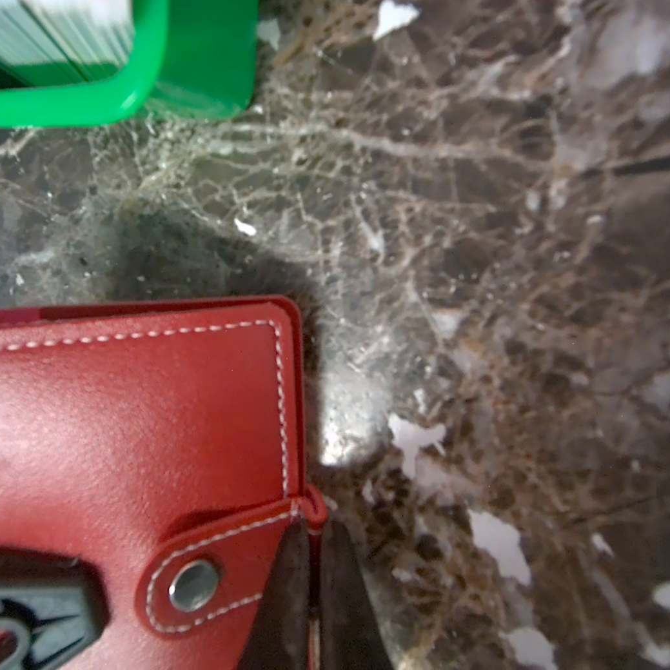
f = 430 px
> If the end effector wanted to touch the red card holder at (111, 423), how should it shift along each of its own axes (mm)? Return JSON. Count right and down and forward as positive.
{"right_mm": -38, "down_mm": -29, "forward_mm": 4}
